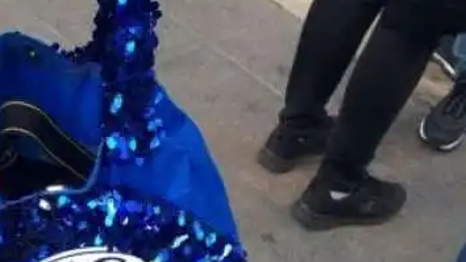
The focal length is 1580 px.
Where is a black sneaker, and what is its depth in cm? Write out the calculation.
Location: (348, 203)
Opposite edges: (292, 208), (404, 198)
Apparent size = √((404 - 292)² + (208 - 198)²) = 112 px
Real size ≈ 22.7 cm
Distance from the camera = focal length × real size / apparent size = 1580 × 22.7 / 112 = 320.2 cm
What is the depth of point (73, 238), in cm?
185.4
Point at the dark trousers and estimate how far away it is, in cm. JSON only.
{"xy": [348, 33], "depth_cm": 305.5}
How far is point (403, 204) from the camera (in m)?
3.241
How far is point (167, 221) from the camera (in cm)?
185.5
